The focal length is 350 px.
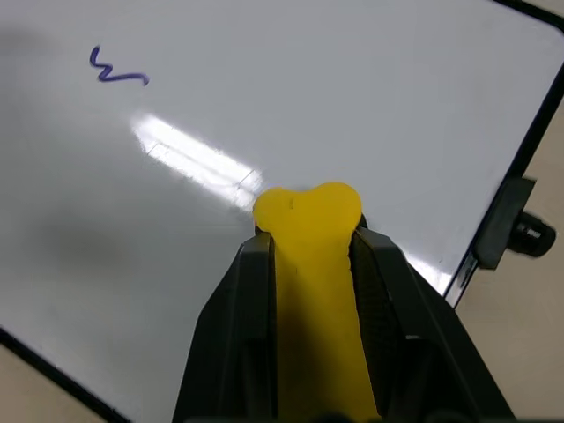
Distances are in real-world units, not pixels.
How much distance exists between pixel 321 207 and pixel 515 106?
86 millimetres

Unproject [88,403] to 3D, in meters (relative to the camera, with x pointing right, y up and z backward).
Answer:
(-0.059, -0.060, -0.107)

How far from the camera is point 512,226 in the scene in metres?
0.12

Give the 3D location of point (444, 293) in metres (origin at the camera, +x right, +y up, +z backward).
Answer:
(0.055, -0.027, -0.114)

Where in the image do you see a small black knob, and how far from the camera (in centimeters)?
(529,231), 11.6 centimeters

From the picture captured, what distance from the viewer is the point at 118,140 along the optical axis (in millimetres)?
134

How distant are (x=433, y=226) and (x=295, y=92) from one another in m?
0.07

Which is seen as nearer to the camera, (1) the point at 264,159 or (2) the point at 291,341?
(2) the point at 291,341

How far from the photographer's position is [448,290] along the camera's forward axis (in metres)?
0.11

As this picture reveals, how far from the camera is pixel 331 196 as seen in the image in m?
0.10

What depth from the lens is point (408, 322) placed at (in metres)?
0.06

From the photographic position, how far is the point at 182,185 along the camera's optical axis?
12.8 cm

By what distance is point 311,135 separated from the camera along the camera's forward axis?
0.13m

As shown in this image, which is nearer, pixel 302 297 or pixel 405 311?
pixel 405 311

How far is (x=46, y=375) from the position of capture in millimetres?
110

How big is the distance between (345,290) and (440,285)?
0.04 metres

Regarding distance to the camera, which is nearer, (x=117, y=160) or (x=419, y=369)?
(x=419, y=369)

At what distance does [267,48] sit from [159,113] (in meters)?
0.05
